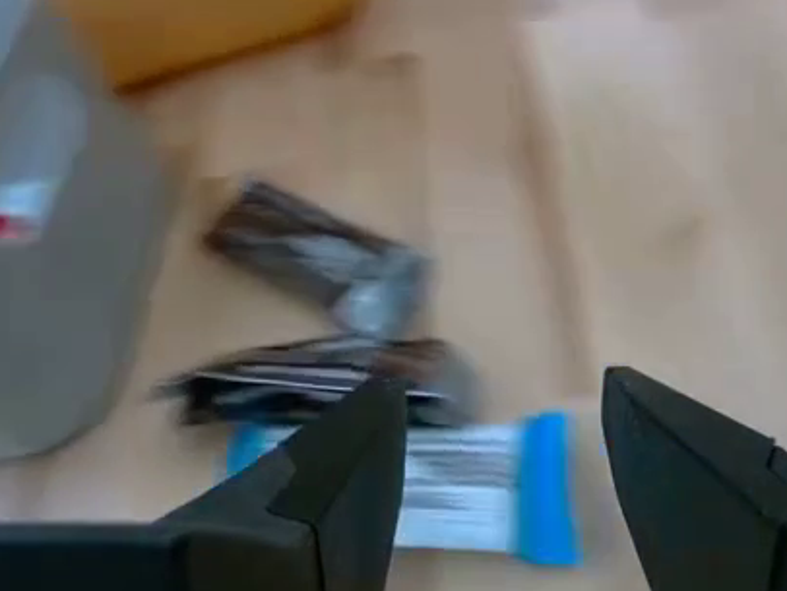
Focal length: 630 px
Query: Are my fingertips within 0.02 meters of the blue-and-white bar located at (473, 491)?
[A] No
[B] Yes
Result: A
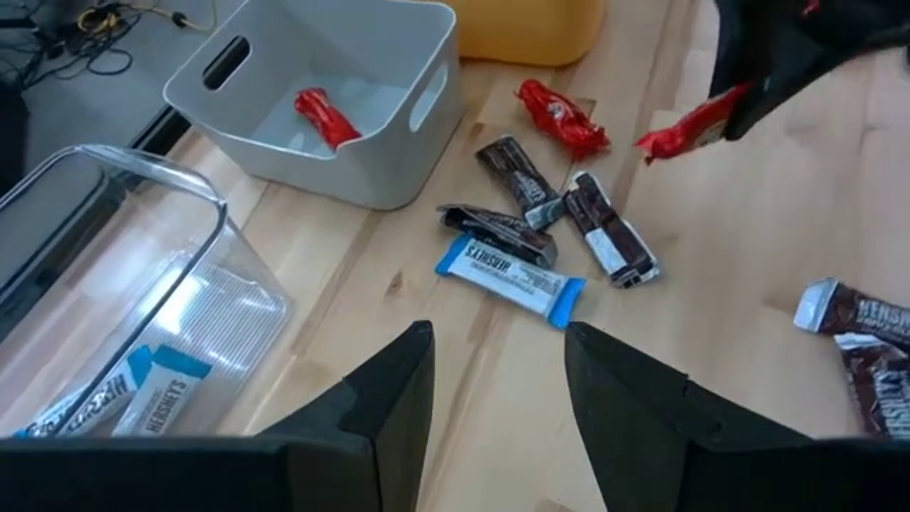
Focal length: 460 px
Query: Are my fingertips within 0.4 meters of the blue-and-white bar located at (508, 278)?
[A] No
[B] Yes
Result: B
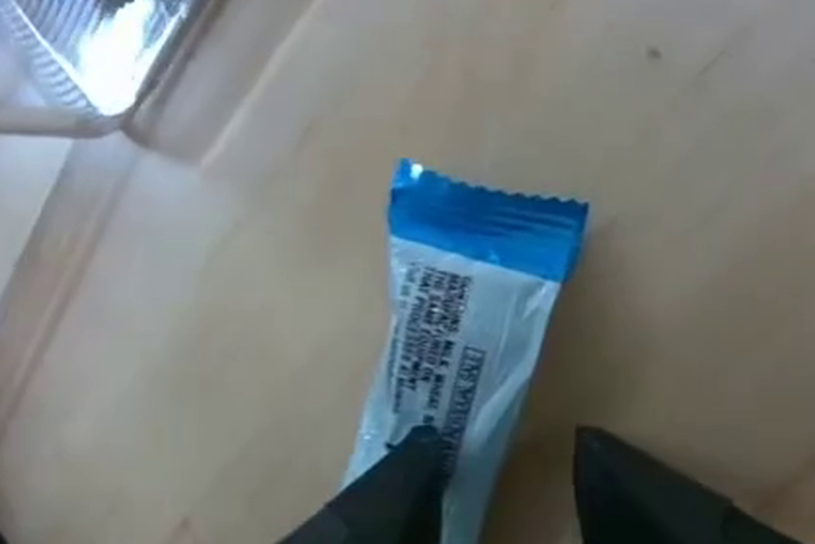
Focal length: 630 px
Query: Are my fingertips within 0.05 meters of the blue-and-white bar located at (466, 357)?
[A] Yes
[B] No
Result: A
